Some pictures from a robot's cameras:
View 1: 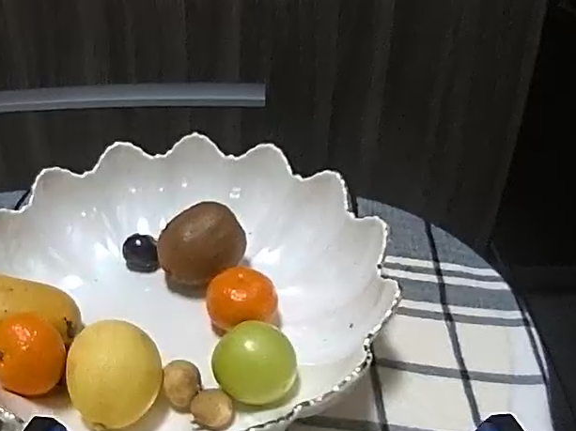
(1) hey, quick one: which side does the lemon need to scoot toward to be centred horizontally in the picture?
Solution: right
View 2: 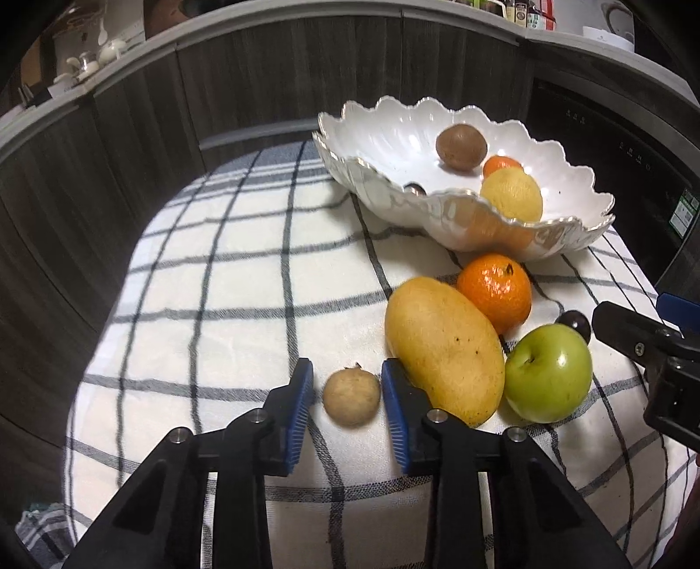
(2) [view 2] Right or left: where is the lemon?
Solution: right
